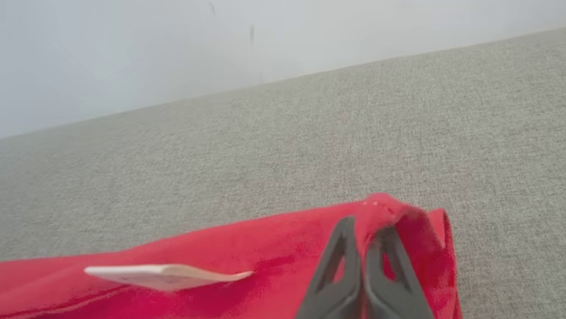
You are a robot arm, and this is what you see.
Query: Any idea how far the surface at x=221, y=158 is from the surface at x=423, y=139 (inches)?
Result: 4.9 inches
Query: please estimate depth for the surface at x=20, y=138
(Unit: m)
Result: 0.438 metres
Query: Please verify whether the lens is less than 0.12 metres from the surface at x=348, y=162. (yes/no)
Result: No
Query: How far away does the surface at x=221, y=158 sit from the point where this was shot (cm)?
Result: 27.3 centimetres
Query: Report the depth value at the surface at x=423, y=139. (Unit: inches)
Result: 8.8 inches
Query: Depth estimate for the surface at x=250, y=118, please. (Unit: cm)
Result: 31.7 centimetres
